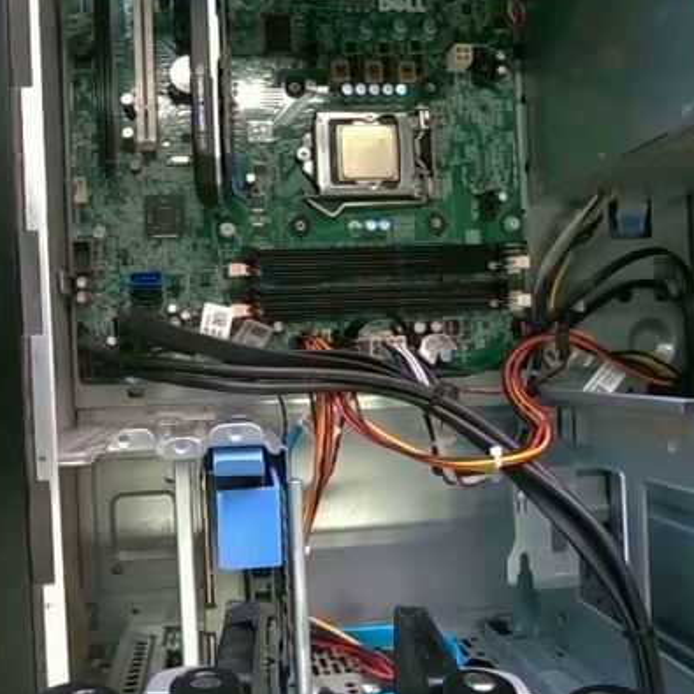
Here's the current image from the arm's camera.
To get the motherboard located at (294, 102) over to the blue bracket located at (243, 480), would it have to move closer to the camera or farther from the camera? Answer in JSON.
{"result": "closer"}

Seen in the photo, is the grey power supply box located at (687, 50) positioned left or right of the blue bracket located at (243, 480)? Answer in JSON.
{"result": "right"}

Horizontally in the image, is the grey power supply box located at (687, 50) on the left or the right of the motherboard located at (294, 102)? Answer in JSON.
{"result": "right"}

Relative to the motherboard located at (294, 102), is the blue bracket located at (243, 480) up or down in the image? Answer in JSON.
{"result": "down"}

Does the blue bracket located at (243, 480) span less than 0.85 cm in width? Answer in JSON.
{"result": false}

